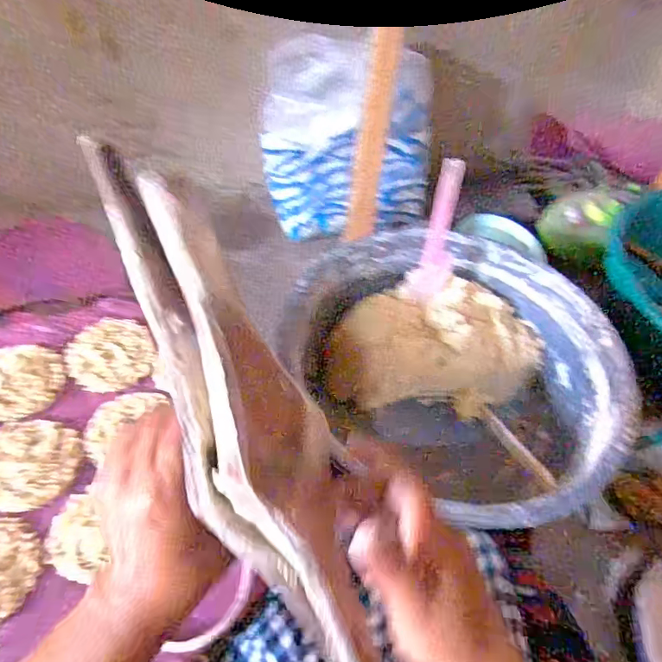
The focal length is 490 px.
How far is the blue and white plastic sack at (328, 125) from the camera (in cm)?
83.2
